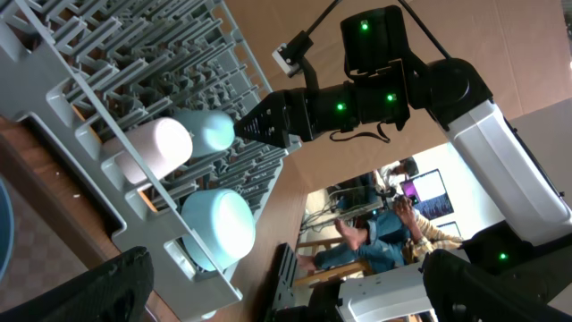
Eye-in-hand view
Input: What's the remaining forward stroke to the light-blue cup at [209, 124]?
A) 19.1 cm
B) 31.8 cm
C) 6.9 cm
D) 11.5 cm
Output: B
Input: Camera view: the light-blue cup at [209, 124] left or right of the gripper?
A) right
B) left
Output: B
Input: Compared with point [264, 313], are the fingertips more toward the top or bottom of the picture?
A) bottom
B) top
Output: B
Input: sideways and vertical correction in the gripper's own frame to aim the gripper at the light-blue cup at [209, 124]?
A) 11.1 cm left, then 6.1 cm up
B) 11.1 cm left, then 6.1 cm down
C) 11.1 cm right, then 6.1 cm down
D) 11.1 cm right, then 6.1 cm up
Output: B
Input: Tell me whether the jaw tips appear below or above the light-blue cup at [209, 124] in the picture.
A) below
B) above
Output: A
